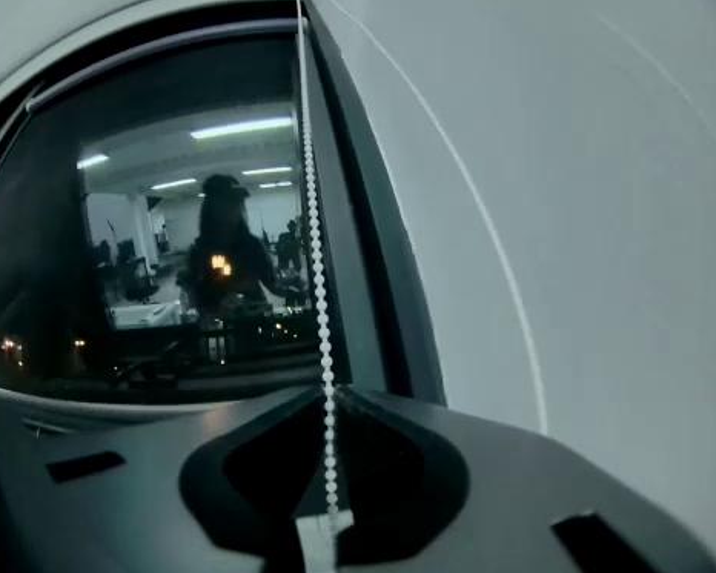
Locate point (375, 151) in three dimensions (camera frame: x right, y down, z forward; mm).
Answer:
(22, -146, 229)

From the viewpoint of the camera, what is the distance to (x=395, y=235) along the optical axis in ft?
0.674

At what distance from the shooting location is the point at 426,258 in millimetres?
190

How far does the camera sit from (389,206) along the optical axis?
212 millimetres

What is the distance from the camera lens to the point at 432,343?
0.606 feet

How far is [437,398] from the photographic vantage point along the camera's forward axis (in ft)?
0.574

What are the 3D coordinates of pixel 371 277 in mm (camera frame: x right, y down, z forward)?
(12, -9, 216)

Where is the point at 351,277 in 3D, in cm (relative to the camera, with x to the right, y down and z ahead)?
(-0.6, -0.9, 21.5)

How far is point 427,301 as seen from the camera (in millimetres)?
191

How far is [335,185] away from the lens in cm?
23.8

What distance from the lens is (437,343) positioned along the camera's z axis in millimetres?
184

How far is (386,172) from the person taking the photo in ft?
0.732
